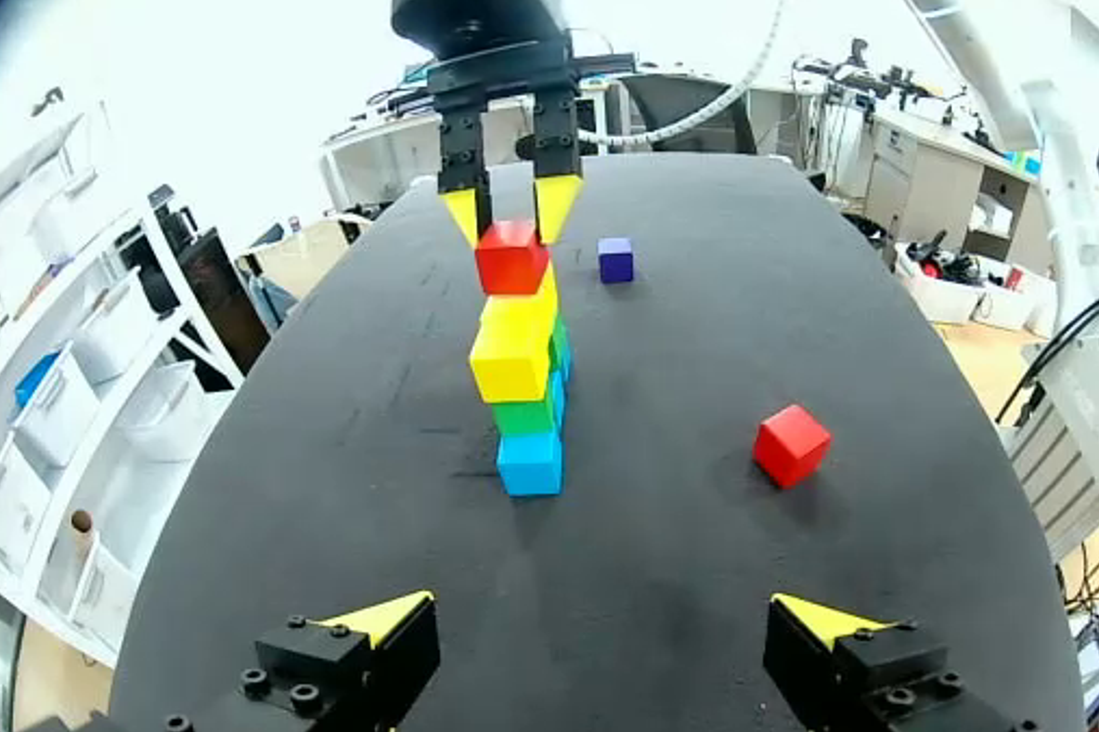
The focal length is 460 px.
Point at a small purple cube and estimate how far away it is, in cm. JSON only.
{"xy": [614, 250], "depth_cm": 38.0}
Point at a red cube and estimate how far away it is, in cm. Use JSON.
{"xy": [792, 440], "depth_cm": 23.2}
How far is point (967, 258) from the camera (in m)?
1.425
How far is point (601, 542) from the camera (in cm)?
23.7
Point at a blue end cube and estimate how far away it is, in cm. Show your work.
Position in the image: (527, 458)
Edges: (497, 466), (562, 462)
Apparent span = √((562 − 497)² + (466 − 462)²) = 65 px
Actual span ≈ 3.5 cm
Depth = focal length × actual span ÷ apparent span = 460 × 3.5 ÷ 65 = 24.8 cm
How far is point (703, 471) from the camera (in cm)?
26.0
